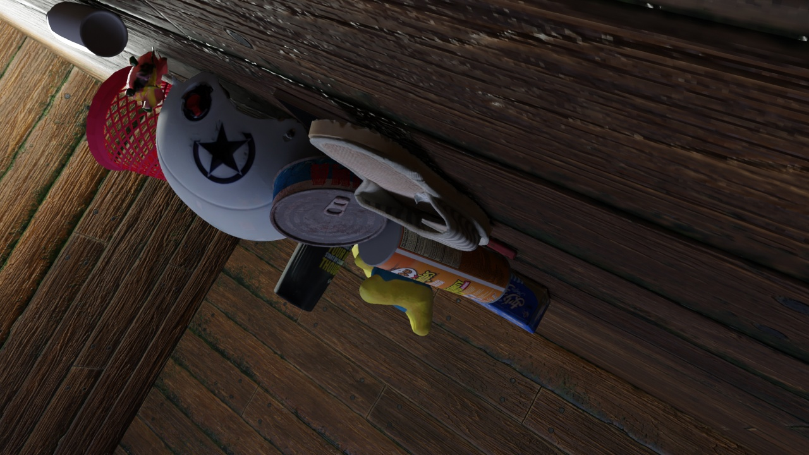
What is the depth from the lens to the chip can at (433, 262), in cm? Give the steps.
Opposite edges: (359, 243), (505, 290)
Physical size across the view ≈ 19.9 cm
Size in the image = √((505 − 359)² + (290 − 243)²) = 153 px
Focal length ≈ 580 px
Distance from the camera = focal length × physical size / size in the image = 580 × 19.9 / 153 = 75.4 cm
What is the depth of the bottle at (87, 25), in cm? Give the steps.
Opposite edges: (47, 11), (127, 42)
Physical size across the view ≈ 10.6 cm
Size in the image = √((127 − 47)² + (42 − 11)²) = 86 px
Distance from the camera = focal length × physical size / size in the image = 580 × 10.6 / 86 = 71.5 cm
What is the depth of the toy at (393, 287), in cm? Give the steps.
Opposite edges: (351, 253), (433, 302)
Physical size across the view ≈ 16.0 cm
Size in the image = √((433 − 351)² + (302 − 253)²) = 96 px
Distance from the camera = focal length × physical size / size in the image = 580 × 16.0 / 96 = 96.7 cm
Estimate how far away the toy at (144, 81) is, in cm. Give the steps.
Opposite edges: (153, 50), (146, 111)
Physical size across the view ≈ 8.0 cm
Size in the image = √((153 − 146)² + (111 − 50)²) = 61 px
Distance from the camera = focal length × physical size / size in the image = 580 × 8.0 / 61 = 76.1 cm
